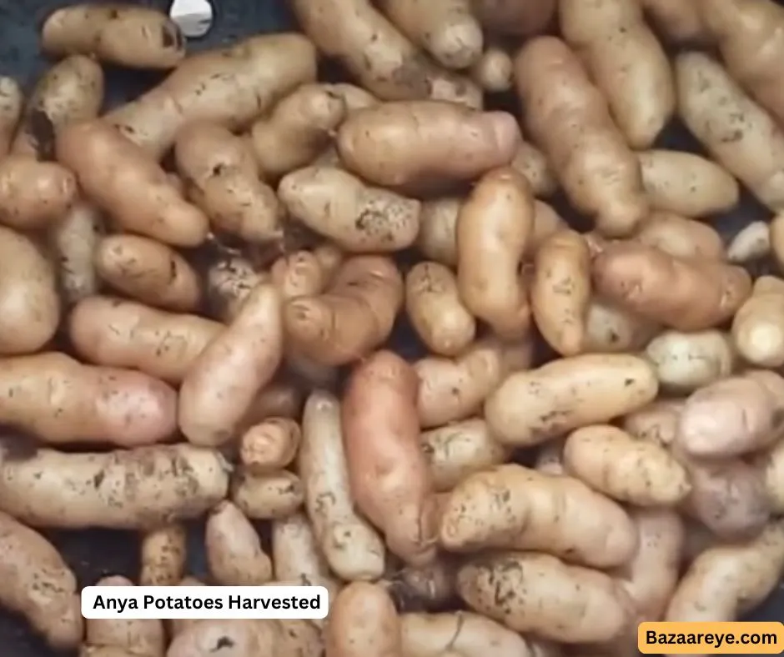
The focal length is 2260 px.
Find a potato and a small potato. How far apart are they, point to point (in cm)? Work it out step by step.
Potato: pixel (389, 456), depth: about 96.7 cm
Small potato: pixel (533, 517), depth: about 96.7 cm
Gap in the image plane: about 6.7 cm
Depth gap = 96.7 - 96.7 = 0.0 cm
Distance = sqrt(gap in the image plane^2 + depth gap^2) = sqrt(6.7^2 + 0.0^2) = 6.7 cm
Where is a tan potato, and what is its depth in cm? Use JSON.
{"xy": [570, 138], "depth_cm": 102.3}
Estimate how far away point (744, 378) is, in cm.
98.7
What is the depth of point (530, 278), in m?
1.00
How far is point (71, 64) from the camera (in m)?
1.04
